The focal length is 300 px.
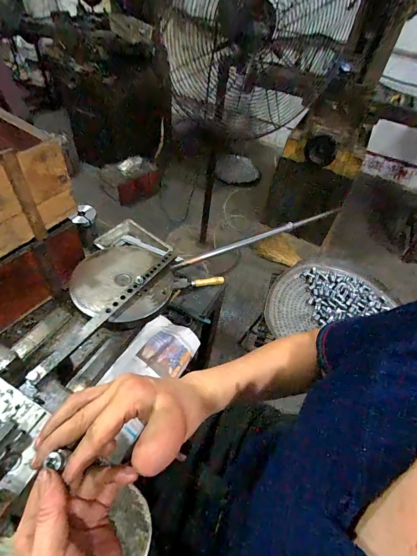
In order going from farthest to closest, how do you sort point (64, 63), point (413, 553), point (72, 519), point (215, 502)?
point (64, 63) > point (215, 502) > point (72, 519) > point (413, 553)

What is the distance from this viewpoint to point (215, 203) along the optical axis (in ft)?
6.86

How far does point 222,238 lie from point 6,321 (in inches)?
65.81

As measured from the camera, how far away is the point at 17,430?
1.127ft

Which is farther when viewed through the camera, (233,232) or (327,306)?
(233,232)

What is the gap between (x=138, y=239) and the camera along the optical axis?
0.82m

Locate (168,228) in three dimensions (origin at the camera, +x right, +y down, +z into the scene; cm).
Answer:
(-27.1, -33.6, 207.1)

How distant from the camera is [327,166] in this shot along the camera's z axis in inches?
68.72

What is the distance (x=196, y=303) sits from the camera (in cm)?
72.5

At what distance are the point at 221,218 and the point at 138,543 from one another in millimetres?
1942

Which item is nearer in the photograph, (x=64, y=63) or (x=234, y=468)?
(x=234, y=468)

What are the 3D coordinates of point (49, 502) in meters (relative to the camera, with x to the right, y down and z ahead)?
(-0.114, 0.161, 0.218)

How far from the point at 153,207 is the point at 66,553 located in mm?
1938

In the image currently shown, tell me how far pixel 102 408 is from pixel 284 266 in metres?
1.75

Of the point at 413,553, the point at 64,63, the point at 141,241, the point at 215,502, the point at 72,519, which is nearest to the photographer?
the point at 413,553

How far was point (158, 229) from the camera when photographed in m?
2.06

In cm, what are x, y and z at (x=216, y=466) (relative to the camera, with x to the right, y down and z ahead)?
(1.4, 30.3, 48.8)

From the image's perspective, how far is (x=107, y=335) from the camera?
0.54 meters

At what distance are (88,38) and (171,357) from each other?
208.7 cm

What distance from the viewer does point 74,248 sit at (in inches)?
28.76

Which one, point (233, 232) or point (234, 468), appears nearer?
point (234, 468)

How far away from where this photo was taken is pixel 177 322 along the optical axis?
0.69 m

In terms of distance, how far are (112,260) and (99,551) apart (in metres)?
0.47
